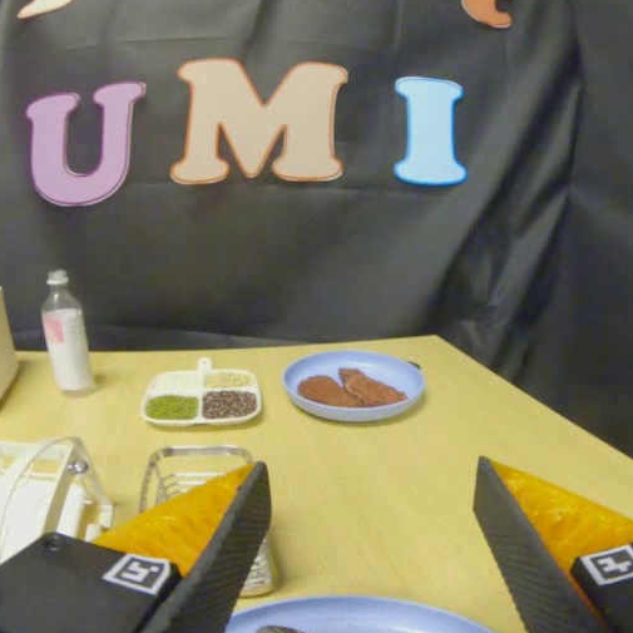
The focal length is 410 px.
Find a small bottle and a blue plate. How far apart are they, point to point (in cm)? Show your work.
Small bottle: at (63, 311), depth ≈ 44.6 cm
Blue plate: at (386, 367), depth ≈ 66.3 cm
Offset across the image ≈ 46.0 cm
Depth offset = 66.3 − 44.6 = 21.7 cm
Distance = √(offset across the image² + depth offset²) = √(46.0² + 21.7²) = 50.9 cm
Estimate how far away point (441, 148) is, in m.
0.935
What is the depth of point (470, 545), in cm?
29.6
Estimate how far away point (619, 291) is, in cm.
91.4
